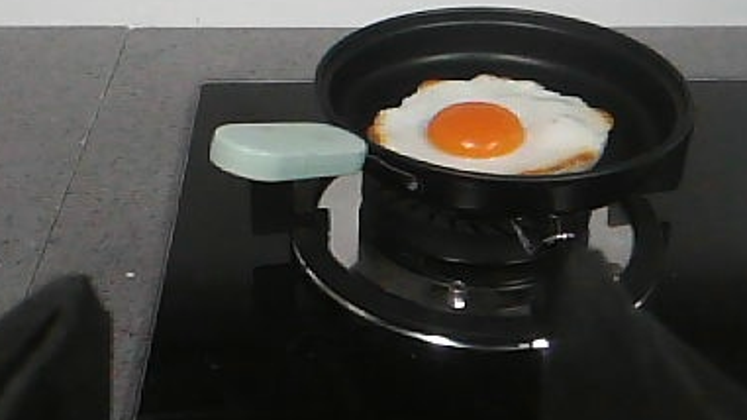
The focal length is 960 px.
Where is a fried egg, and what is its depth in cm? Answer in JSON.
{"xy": [487, 124], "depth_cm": 41.6}
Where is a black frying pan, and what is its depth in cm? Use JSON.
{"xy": [369, 71], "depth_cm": 47.9}
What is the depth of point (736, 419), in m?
0.085
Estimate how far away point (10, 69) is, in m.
0.631
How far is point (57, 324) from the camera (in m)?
0.100
